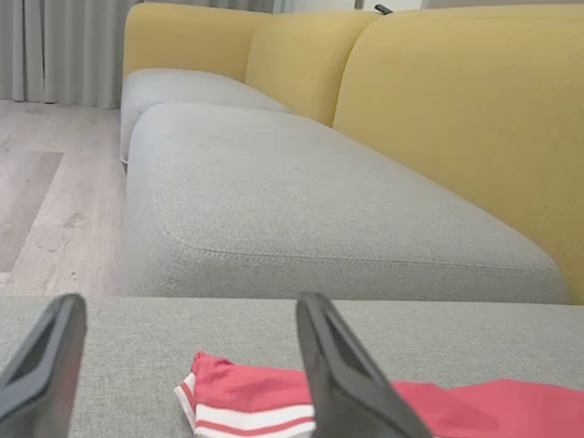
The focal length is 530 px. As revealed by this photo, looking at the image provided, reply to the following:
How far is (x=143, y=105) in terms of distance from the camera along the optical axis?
67.61 inches

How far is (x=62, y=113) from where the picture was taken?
299.9 centimetres

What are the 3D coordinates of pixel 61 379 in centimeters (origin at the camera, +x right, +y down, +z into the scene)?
(-3.6, 2.5, 7.6)

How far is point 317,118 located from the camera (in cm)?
175.6

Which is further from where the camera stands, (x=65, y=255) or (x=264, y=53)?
(x=264, y=53)

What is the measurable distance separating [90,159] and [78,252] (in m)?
0.996

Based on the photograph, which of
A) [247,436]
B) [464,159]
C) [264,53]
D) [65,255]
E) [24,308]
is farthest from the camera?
[264,53]

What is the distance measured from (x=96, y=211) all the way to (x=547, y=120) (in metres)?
1.185

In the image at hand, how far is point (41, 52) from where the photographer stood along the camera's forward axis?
126.75 inches

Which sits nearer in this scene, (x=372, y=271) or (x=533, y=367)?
(x=533, y=367)

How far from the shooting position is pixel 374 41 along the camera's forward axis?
148.8 cm

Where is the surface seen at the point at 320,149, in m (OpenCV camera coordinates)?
(0.049, -0.131, 1.051)

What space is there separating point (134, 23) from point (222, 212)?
2449 mm

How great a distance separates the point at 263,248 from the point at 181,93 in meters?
1.254

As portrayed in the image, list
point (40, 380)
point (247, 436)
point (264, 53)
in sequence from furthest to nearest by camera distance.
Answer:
1. point (264, 53)
2. point (247, 436)
3. point (40, 380)

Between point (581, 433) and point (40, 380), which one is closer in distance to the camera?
point (40, 380)

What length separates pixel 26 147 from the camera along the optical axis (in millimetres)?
2158

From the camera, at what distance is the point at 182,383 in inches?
10.80

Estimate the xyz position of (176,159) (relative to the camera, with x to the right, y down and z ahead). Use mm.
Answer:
(-196, -102, 890)

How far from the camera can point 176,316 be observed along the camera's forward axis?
0.361 meters

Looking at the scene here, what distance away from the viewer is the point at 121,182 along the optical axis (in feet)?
6.187

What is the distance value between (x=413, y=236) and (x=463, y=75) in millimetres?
520

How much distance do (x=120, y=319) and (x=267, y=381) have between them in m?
0.138
